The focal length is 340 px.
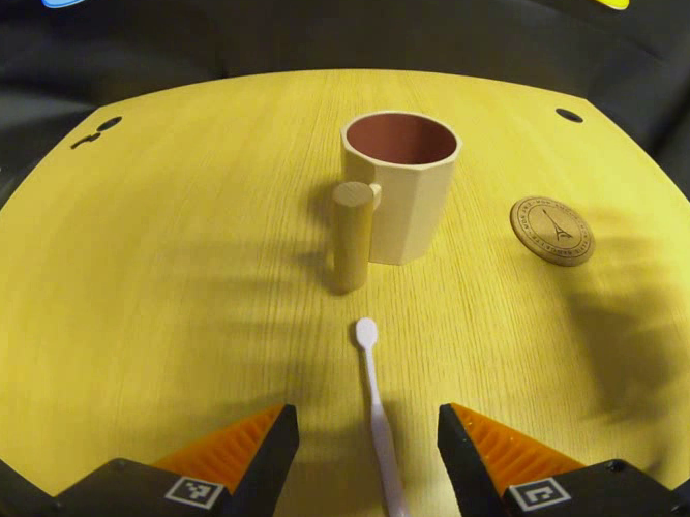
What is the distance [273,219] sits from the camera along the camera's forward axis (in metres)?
0.278

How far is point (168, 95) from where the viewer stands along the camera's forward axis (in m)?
0.483

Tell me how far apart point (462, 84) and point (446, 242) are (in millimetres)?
412

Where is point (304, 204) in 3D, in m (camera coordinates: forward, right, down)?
(0.290, -0.036, -0.055)

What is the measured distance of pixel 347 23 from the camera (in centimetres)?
40.9

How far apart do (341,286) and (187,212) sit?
0.572 feet

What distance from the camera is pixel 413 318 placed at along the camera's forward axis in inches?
8.65

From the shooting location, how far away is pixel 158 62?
443 mm

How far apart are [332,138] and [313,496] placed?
380mm

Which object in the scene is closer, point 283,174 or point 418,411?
point 418,411

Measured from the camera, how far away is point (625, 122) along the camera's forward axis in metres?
0.478

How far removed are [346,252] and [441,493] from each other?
0.584 ft

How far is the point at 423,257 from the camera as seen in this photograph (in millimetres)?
251

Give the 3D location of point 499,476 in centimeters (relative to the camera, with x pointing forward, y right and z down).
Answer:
(7.5, 4.7, 7.9)

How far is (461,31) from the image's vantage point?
0.406 metres

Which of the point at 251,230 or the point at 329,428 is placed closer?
the point at 329,428

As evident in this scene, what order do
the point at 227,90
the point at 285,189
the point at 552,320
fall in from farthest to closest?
the point at 227,90 → the point at 285,189 → the point at 552,320

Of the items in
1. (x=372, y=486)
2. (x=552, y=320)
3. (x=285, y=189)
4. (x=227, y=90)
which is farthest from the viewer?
(x=227, y=90)

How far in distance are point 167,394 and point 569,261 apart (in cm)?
34.3

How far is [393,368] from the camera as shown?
0.198 metres

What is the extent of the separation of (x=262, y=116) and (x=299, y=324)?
33.2cm

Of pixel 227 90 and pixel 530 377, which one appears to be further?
pixel 227 90

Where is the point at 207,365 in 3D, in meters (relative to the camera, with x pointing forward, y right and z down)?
(0.198, -0.093, 0.080)
